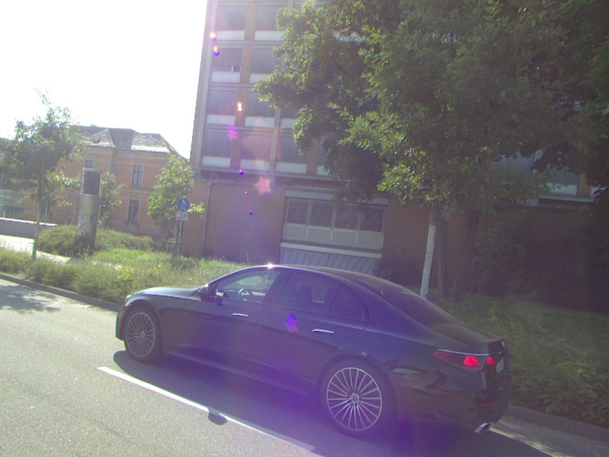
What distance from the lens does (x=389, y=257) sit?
85.8 feet

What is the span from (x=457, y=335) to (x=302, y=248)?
23.4 m

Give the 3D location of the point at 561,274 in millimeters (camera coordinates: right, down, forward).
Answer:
(12669, 2263, 24686)

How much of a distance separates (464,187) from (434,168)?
86 cm

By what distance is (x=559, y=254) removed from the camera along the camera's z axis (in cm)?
2477

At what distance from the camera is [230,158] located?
41.4m

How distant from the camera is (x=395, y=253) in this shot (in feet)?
86.3

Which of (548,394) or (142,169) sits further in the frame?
(142,169)

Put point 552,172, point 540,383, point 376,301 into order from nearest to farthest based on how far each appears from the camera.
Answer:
point 376,301
point 540,383
point 552,172

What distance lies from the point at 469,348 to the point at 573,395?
2.65m

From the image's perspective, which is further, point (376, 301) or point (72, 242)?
point (72, 242)

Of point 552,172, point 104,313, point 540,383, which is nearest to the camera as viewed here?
point 540,383

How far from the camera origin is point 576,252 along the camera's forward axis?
2456 cm

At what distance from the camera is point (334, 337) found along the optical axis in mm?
4506

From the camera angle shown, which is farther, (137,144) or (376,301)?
(137,144)

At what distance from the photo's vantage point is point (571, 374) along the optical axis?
5.71 m

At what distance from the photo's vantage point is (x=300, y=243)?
27.6 metres

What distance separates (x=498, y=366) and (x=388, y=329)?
3.10 ft

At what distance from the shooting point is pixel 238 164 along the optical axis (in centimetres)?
4124

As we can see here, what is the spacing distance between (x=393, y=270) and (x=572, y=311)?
25.8ft

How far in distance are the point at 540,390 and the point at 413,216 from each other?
20634 millimetres

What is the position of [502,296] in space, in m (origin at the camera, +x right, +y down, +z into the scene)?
(9.29, 3.13, 23.14)

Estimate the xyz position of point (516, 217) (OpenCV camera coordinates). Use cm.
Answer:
(1028, -44, 2425)
